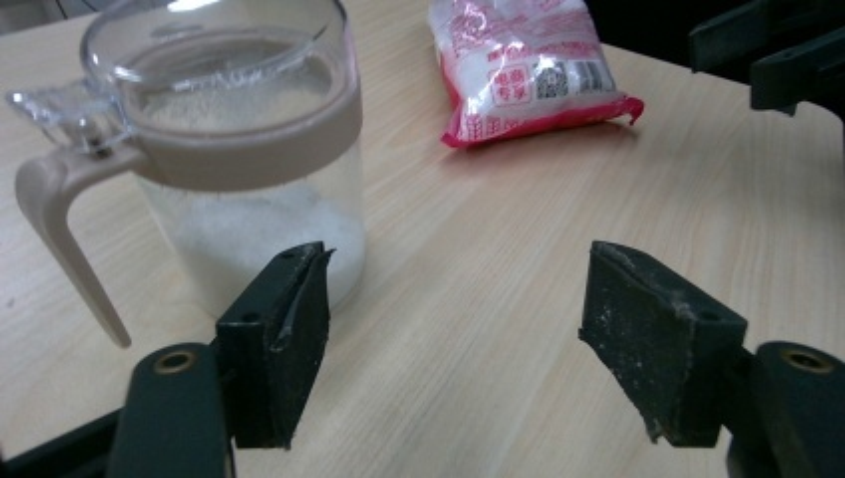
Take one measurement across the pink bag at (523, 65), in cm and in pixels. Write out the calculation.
True size ≈ 10.7 cm
Opposite edges: (443, 75), (605, 56)
Apparent size = √((605 - 443)² + (75 - 56)²) = 163 px
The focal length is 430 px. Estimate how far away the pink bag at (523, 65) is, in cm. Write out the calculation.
Depth = focal length × true size / apparent size = 430 × 10.7 / 163 = 28.2 cm
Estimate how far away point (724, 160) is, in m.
0.296
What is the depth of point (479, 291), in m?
0.201
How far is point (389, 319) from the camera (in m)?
0.187
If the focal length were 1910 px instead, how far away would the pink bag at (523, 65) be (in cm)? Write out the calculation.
Depth = focal length × true size / apparent size = 1910 × 10.7 / 163 = 125.4 cm
